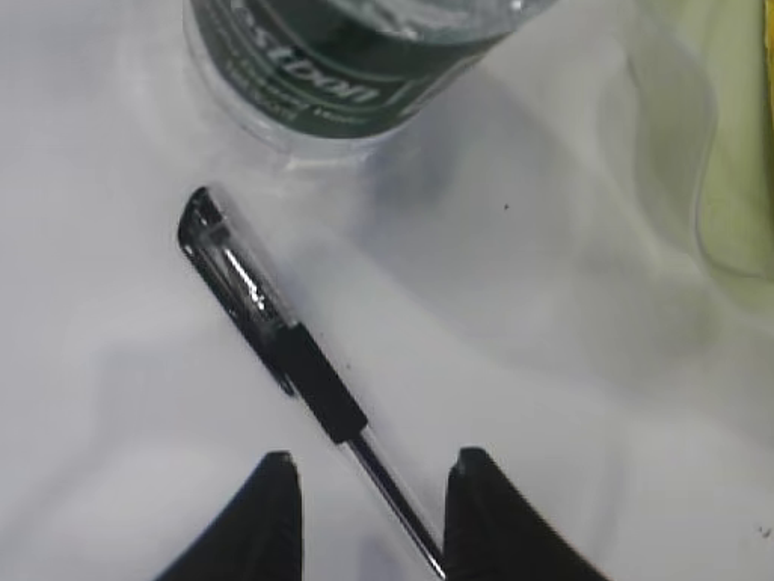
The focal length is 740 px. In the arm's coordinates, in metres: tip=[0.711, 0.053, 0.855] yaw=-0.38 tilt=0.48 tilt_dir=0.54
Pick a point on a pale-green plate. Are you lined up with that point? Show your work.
Pale-green plate: at (714, 195)
Spot straight below the gripper: (285, 407)
Error right in the picture ≈ 0.131 m
Error up in the picture ≈ 0.057 m
Picture right, in the arm's axes = (cos(yaw), sin(yaw)) = (cos(-0.38), sin(-0.38)) = (0.929, -0.371)
Picture up, in the arm's axes = (-sin(yaw), cos(yaw)) = (0.371, 0.929)
Move = error right × picture right + error up × picture up = 0.131 × (0.929, -0.371) + 0.057 × (0.371, 0.929) = (0.143, 0.004) m
Target = tip + move = (0.711, 0.053) + (0.143, 0.004) = (0.854, 0.057) m
Length of the move = √(0.143² + 0.004²) = 0.143 m
Lined up (within 0.02 m)? 0.143 ≥ 0.02, so no
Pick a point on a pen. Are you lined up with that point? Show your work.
Pen: at (288, 356)
Spot straight below the gripper: (285, 407)
Error right in the picture ≈ 0.000 m
Error up in the picture ≈ 0.014 m
Picture right, in the arm's axes = (cos(yaw), sin(yaw)) = (cos(-0.38), sin(-0.38)) = (0.929, -0.371)
Picture up, in the arm's axes = (-sin(yaw), cos(yaw)) = (0.371, 0.929)
Move = error right × picture right + error up × picture up = 0.000 × (0.929, -0.371) + 0.014 × (0.371, 0.929) = (0.005, 0.013) m
Target = tip + move = (0.711, 0.053) + (0.005, 0.013) = (0.716, 0.066) m
Length of the move = √(0.005² + 0.013²) = 0.014 m
Lined up (within 0.02 m)? 0.014 < 0.02, so yes
